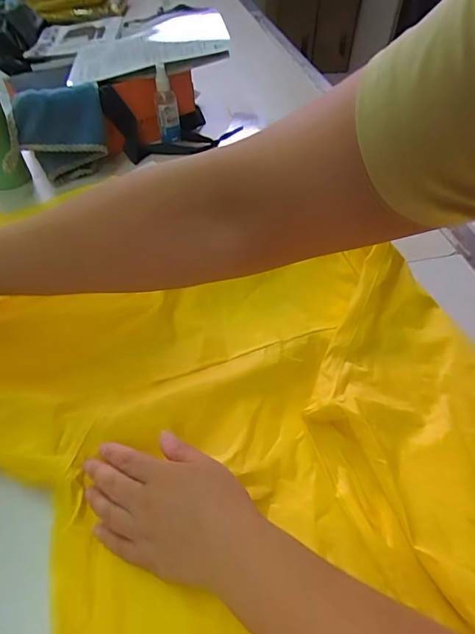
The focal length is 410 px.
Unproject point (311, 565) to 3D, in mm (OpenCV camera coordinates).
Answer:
(46, 154, 257)

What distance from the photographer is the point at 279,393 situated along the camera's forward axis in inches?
16.68

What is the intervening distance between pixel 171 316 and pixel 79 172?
40.5cm

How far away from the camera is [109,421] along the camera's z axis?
38.1 cm

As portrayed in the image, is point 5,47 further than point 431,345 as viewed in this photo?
Yes

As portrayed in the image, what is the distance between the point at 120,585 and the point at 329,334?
316mm

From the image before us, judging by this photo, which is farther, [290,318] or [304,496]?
[290,318]

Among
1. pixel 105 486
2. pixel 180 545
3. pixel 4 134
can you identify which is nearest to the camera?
pixel 180 545

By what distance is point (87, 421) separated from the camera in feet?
1.24

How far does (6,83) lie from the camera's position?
699 mm

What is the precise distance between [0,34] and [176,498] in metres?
1.10

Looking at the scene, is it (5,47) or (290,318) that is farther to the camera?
(5,47)

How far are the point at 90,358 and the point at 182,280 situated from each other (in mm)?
161

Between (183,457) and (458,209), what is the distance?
10.21 inches

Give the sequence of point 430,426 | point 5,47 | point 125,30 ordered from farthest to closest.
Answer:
point 125,30 > point 5,47 > point 430,426

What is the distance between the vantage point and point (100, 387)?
402mm

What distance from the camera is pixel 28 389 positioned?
0.38 meters

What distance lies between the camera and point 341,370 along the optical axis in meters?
0.44

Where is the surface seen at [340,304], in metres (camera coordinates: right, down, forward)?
(0.126, -0.015, 0.505)

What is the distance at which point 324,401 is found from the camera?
15.75 inches

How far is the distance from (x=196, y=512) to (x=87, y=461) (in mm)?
127

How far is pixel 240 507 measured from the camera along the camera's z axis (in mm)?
288

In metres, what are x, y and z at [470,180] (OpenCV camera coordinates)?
(0.113, -0.066, 0.202)
